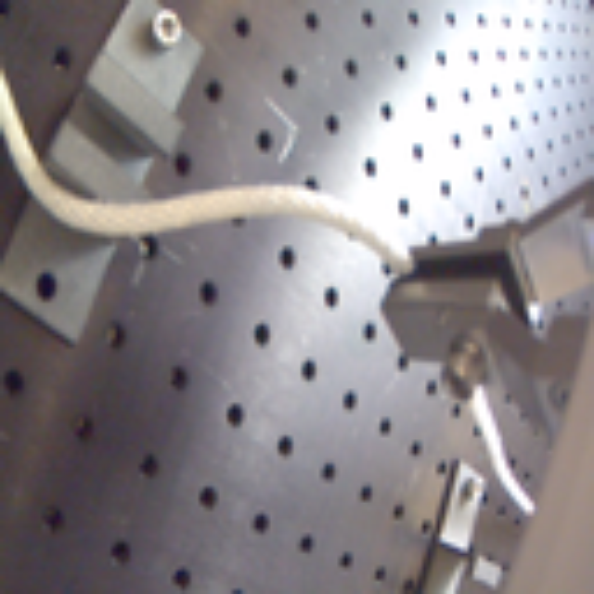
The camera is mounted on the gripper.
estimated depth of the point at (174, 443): 0.159 m
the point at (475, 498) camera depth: 0.253 m
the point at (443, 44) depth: 0.246 m
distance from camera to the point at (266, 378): 0.181 m
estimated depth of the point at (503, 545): 0.284 m
